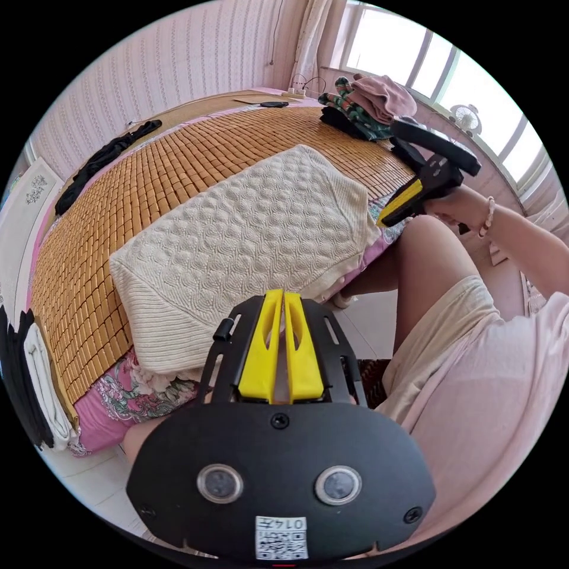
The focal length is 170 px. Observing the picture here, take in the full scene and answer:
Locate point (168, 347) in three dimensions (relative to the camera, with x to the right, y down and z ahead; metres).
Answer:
(-0.157, 0.074, 0.179)

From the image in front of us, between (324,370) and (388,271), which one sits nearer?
(324,370)

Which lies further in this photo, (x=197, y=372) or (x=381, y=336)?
(x=381, y=336)

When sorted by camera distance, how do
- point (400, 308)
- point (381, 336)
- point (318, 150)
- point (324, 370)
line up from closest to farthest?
1. point (324, 370)
2. point (400, 308)
3. point (318, 150)
4. point (381, 336)

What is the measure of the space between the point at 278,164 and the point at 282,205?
0.11 meters

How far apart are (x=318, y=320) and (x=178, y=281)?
21.5cm

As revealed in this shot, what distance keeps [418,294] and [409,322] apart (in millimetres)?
59

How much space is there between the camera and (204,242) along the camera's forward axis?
24.0cm

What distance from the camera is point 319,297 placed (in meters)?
0.30

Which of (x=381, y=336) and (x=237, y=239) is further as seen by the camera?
(x=381, y=336)

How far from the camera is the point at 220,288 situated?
0.23m

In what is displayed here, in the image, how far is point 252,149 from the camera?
417 mm

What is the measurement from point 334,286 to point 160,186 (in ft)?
1.73

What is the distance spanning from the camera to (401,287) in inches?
13.20

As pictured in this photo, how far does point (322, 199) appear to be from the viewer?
297mm

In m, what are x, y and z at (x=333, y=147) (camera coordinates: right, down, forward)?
(0.166, -0.514, 0.454)

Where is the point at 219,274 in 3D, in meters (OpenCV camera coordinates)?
(-0.101, -0.026, 0.237)

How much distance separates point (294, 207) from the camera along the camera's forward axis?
0.28 m

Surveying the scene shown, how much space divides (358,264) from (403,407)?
250 mm

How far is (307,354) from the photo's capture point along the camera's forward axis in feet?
0.25

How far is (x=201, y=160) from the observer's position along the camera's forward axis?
15.02 inches

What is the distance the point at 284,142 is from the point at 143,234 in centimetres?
53.0

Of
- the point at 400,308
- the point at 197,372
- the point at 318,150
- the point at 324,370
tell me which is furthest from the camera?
the point at 318,150
